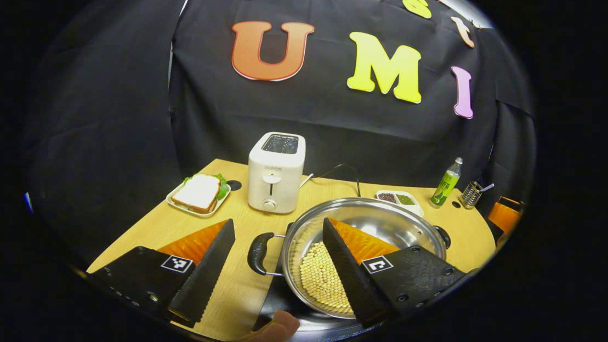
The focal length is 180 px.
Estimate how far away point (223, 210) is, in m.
0.357
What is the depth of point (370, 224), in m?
0.275
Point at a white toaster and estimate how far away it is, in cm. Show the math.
Pixel: (276, 155)
Edge pixels: (248, 169), (301, 175)
Apparent span = sqrt((301 - 248)^2 + (175 - 169)^2) = 53 px
Physical span ≈ 10.8 cm
Distance = focal length * physical span / apparent span = 180 * 10.8 / 53 = 36.7 cm
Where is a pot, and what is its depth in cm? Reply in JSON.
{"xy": [376, 216], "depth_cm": 27.4}
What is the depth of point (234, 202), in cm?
39.2
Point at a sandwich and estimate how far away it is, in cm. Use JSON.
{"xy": [203, 190], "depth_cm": 36.0}
